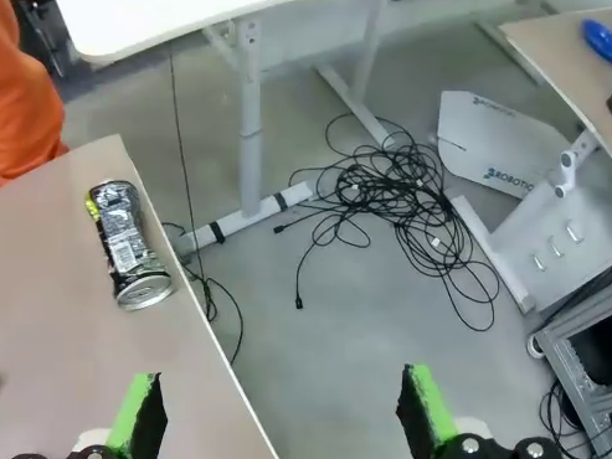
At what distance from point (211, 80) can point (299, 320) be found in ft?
3.28

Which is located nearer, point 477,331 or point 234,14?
point 234,14

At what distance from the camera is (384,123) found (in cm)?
166.6

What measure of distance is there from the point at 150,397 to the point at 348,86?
174.3cm

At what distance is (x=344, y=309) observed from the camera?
50.94 inches

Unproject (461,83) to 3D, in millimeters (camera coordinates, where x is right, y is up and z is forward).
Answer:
(694, 649, 1843)

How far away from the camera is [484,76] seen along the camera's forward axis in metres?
1.90

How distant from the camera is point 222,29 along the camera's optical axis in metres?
1.77

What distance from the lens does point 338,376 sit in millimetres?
1196

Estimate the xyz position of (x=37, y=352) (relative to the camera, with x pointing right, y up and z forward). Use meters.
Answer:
(-0.243, -0.111, 0.344)

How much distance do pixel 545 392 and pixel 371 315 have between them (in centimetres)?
63.4

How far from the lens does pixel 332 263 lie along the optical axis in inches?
53.63

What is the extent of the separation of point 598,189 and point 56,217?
1249mm

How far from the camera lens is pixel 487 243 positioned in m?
1.43

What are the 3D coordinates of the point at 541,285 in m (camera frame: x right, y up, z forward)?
(0.760, -0.172, 1.294)

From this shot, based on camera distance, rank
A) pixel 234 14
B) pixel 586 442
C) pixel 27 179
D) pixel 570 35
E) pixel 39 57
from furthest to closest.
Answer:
pixel 39 57 → pixel 586 442 → pixel 570 35 → pixel 234 14 → pixel 27 179

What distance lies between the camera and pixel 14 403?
31.9 centimetres

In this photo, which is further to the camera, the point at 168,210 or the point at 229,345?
the point at 168,210

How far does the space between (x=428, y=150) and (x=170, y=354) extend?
4.730 ft

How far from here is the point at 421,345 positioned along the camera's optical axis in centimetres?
126.3

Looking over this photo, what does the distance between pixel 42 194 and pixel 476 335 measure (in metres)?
1.25

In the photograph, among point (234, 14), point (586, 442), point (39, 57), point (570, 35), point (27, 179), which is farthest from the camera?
point (39, 57)

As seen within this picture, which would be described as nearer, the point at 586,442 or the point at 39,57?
the point at 586,442
